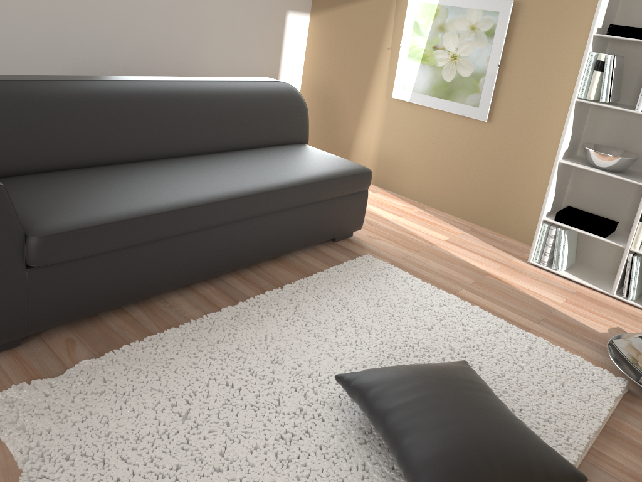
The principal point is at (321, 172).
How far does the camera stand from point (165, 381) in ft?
6.26

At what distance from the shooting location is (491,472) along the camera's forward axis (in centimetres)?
153

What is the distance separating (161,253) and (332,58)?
2.84m

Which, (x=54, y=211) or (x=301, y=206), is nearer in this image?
(x=54, y=211)

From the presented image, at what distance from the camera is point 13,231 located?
185cm

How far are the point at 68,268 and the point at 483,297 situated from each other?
202 centimetres

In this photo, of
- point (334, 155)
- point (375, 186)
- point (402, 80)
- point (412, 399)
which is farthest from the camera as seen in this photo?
point (375, 186)

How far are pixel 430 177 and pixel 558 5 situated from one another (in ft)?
4.86

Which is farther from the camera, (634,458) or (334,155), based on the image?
(334,155)

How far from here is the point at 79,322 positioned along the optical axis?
2.22 meters

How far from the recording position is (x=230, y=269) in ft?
8.82

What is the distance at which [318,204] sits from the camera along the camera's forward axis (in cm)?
306

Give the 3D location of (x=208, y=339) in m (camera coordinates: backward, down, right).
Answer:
(-2.18, 0.66, -0.45)

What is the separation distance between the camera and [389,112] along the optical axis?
4409 millimetres

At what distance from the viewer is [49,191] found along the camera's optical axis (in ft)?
7.32

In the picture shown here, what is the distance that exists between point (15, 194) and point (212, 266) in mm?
883

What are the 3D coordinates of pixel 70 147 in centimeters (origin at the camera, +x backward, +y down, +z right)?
(-251, -12, -114)

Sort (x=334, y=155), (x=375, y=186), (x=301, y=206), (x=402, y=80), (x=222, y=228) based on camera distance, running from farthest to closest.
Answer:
(x=375, y=186) → (x=402, y=80) → (x=334, y=155) → (x=301, y=206) → (x=222, y=228)

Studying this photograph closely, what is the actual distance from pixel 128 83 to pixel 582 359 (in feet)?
8.26

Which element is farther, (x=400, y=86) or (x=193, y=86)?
(x=400, y=86)

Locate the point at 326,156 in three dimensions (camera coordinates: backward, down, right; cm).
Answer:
(-339, -10, 4)

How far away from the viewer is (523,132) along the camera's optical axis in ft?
12.2

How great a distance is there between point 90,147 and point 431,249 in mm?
2062
